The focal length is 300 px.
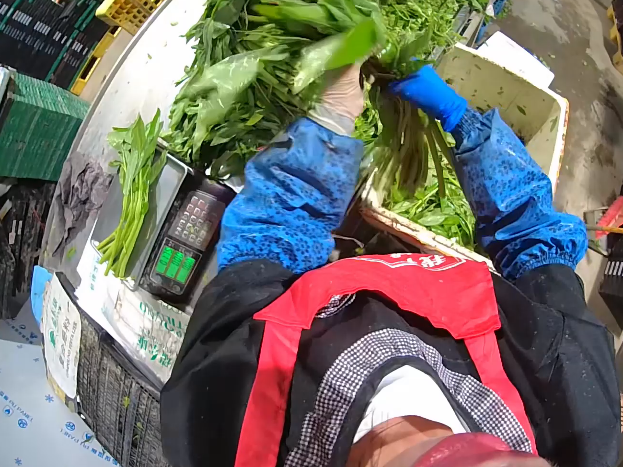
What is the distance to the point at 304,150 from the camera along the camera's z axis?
11.80 inches

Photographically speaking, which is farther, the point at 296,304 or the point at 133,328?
the point at 133,328

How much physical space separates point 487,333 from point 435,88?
28.1 centimetres

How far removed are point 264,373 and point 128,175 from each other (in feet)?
2.021

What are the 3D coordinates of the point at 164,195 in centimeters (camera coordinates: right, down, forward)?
(-33.9, -9.3, 61.7)

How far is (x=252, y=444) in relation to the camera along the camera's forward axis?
0.458ft

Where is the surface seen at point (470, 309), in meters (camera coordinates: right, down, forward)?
(0.132, 0.061, 0.213)

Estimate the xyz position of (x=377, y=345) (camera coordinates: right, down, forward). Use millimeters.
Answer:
(41, 69, 171)

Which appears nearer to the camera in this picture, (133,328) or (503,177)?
(503,177)

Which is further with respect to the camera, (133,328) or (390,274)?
(133,328)

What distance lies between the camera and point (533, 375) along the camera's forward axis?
146 millimetres

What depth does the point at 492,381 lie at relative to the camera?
0.157m

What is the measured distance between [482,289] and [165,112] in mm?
950

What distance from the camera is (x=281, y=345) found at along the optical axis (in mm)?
200

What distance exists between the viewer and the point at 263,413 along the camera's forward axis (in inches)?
6.08

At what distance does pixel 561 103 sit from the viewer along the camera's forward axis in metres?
0.541

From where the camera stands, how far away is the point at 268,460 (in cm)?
13.5

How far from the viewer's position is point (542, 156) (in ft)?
2.061

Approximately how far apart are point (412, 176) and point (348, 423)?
1.304 feet

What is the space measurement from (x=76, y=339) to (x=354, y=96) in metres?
1.155

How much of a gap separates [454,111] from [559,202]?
4.576ft
